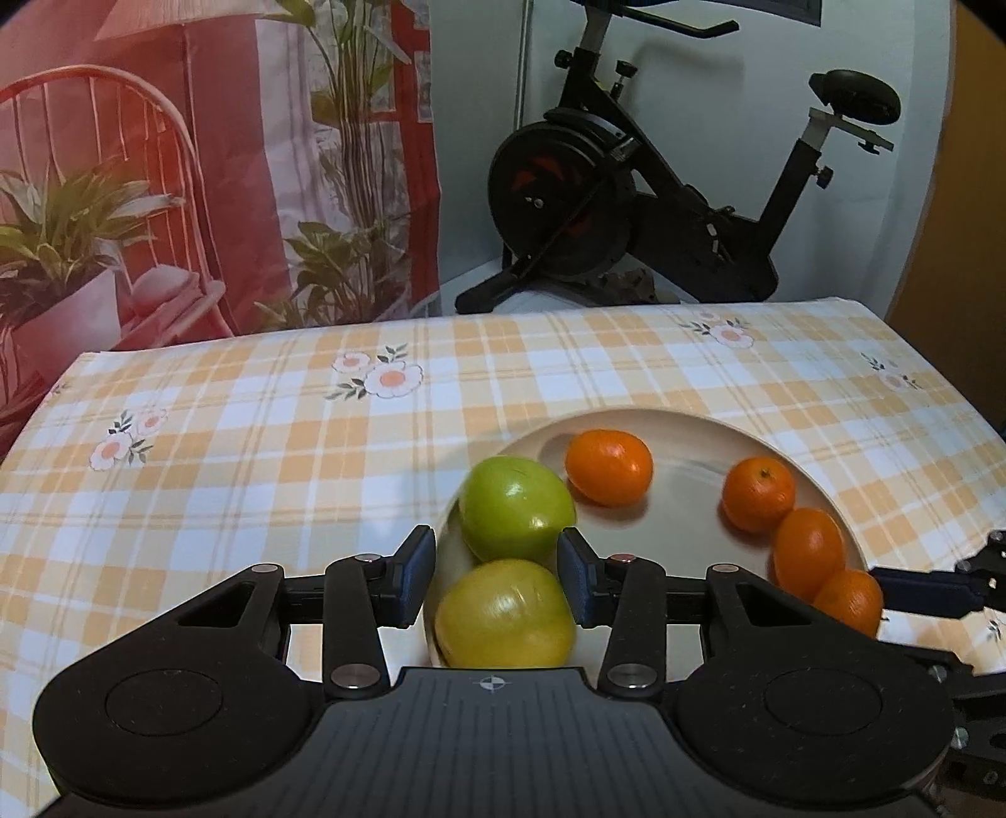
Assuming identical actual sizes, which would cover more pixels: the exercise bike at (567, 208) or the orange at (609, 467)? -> the orange
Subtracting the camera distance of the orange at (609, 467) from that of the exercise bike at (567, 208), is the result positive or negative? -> positive
